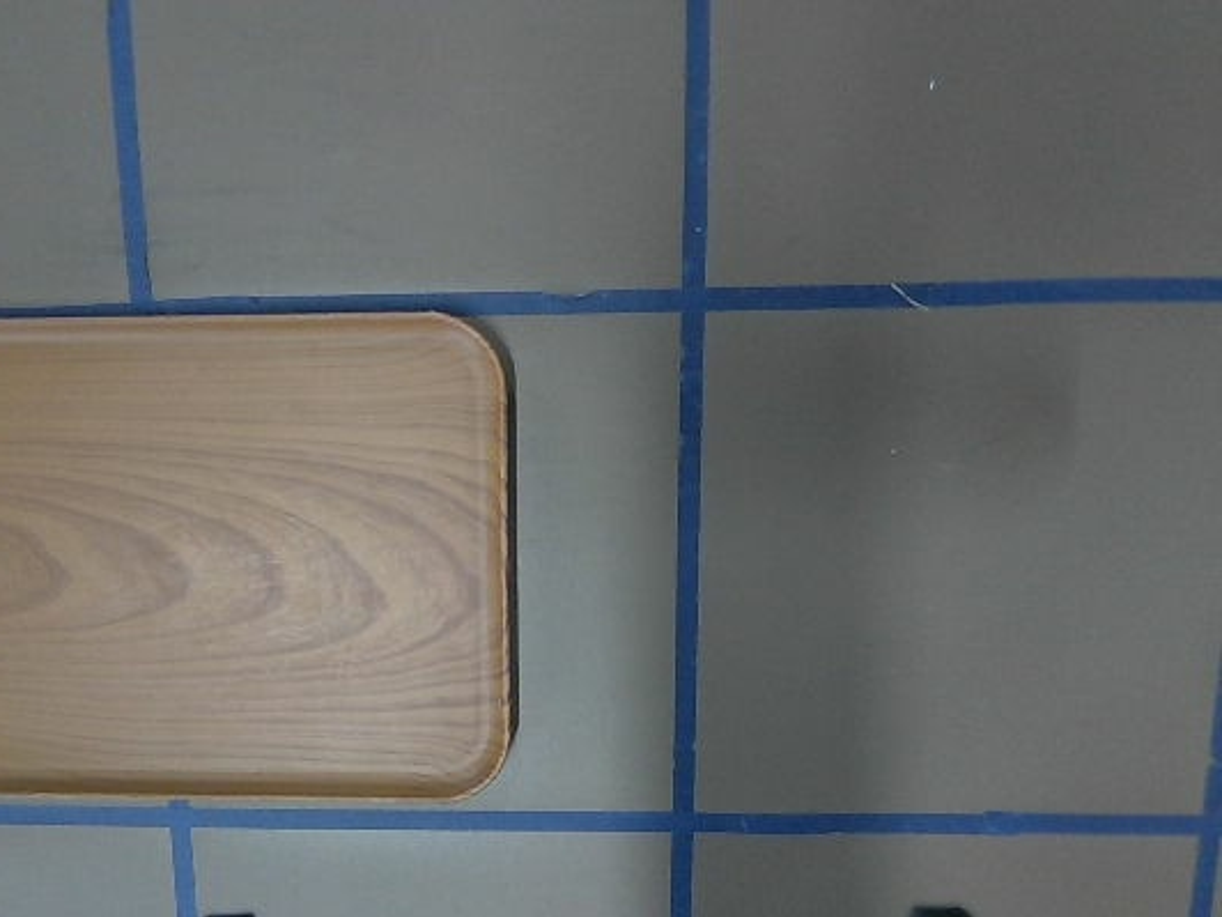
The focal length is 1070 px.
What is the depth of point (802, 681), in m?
0.489
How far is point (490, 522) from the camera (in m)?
0.482
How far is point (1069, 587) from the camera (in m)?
0.475
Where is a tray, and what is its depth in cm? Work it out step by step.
Position in the image: (178, 557)
Edge pixels: (167, 318), (167, 791)
Size in pixels = 791 - 318 = 473 px
Physical size ~ 22.4 cm
Depth = focal length * physical size / size in pixels = 1070 * 22.4 / 473 = 50.7 cm
